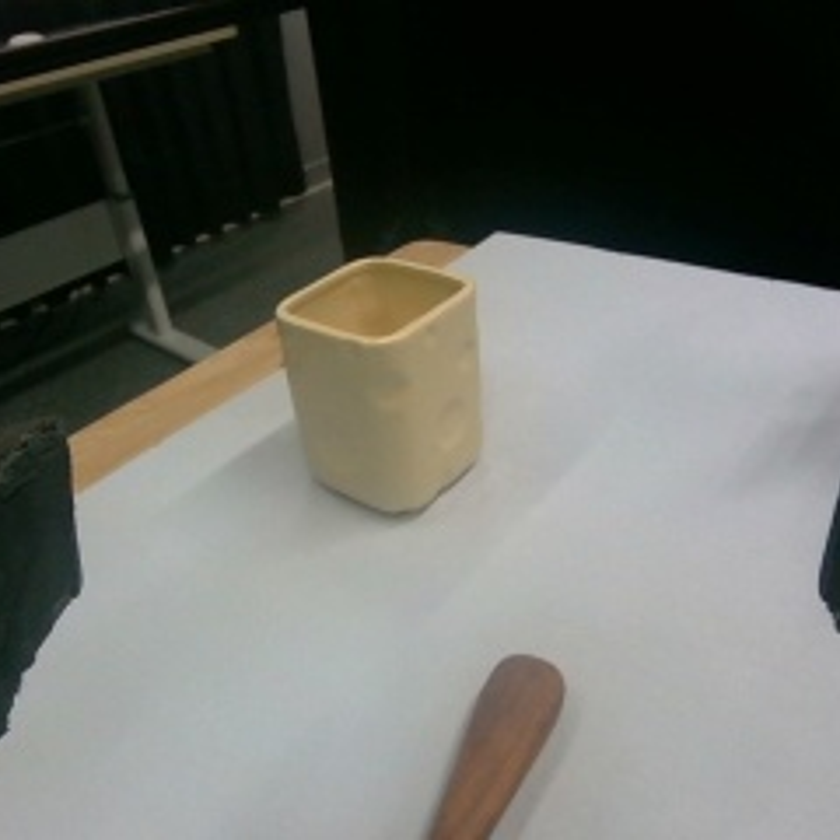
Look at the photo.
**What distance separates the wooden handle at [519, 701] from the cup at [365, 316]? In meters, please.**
~0.223 meters

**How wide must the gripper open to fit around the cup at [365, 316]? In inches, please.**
~3.8 inches

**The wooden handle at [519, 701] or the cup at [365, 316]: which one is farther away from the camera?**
the cup

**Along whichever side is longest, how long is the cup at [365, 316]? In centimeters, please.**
~13.7 centimeters

